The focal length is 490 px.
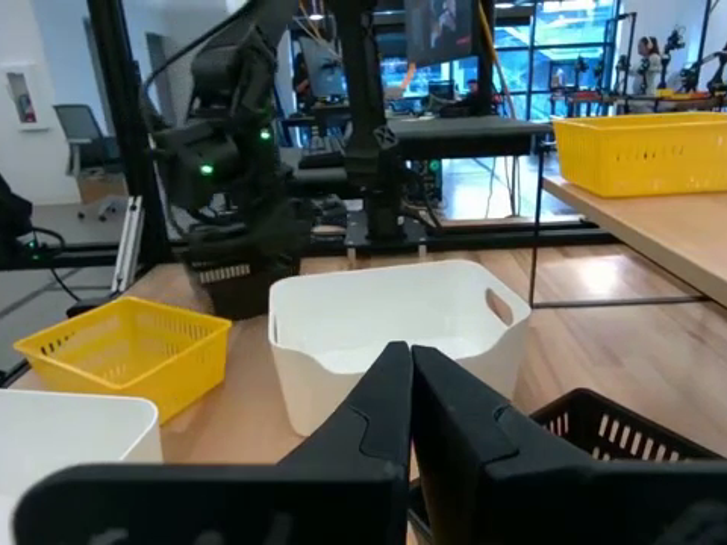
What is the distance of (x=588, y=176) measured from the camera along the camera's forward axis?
0.419m

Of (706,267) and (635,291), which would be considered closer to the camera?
(706,267)

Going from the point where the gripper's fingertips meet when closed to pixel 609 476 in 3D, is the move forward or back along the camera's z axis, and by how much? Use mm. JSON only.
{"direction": "back", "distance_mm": 73}

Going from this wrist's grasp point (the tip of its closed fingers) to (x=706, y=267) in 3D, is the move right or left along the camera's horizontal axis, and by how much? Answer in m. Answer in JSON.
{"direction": "right", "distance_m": 0.167}

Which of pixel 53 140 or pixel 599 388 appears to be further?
pixel 53 140

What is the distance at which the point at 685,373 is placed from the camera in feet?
1.396

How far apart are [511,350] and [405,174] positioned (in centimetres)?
44.6

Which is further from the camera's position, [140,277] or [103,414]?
[140,277]

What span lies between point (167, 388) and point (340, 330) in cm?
16.4

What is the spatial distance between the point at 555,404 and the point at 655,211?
0.171 meters

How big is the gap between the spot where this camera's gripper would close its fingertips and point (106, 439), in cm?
24.6

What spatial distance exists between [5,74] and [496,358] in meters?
4.579

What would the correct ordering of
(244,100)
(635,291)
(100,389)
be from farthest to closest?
(635,291)
(244,100)
(100,389)

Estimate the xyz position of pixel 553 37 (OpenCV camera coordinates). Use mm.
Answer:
(1534, -1897, 3925)

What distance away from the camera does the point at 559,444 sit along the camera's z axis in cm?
6.2

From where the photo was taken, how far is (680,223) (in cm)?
33.0

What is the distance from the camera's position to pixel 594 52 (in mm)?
3877

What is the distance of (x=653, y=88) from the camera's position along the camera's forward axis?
3.614m

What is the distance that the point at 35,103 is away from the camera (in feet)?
12.321

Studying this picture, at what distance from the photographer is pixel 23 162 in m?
3.855

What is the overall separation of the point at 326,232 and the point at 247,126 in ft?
1.159

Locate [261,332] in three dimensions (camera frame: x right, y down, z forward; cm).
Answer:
(-11.3, 6.6, 54.4)

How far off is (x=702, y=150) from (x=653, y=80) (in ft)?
13.049

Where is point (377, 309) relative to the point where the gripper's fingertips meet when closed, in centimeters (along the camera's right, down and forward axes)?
(0.3, 1.7, 37.2)

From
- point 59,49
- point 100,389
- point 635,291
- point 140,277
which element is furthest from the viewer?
point 59,49

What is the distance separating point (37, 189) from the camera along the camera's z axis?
3.930 meters

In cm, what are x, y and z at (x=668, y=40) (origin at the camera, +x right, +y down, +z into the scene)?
(224.7, -171.0, 356.4)
